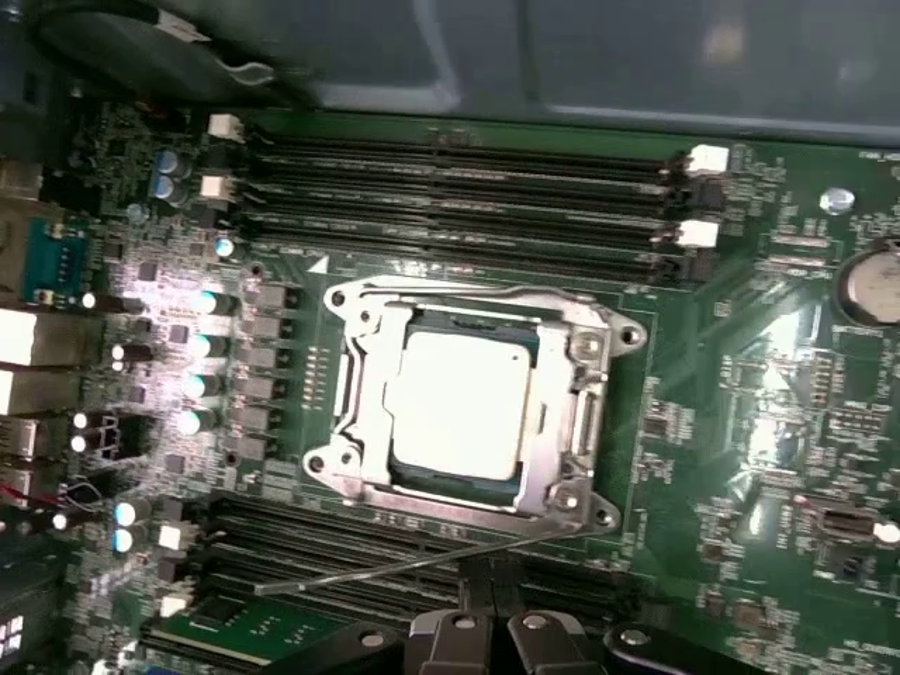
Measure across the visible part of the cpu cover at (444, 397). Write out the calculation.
Actual size ≈ 8.3 cm
Opposite edges: (337, 384), (601, 418)
Size in the image = √((601 − 337)² + (418 − 384)²) = 266 px
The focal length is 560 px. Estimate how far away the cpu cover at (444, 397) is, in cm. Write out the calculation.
Distance = focal length × actual size ÷ size in the image = 560 × 8.3 ÷ 266 = 17.5 cm
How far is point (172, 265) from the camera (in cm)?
19.9
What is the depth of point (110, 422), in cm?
19.3
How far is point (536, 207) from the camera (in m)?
0.174
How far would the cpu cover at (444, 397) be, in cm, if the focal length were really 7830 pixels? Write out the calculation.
Distance = focal length × actual size ÷ size in the image = 7830 × 8.3 ÷ 266 = 244.3 cm
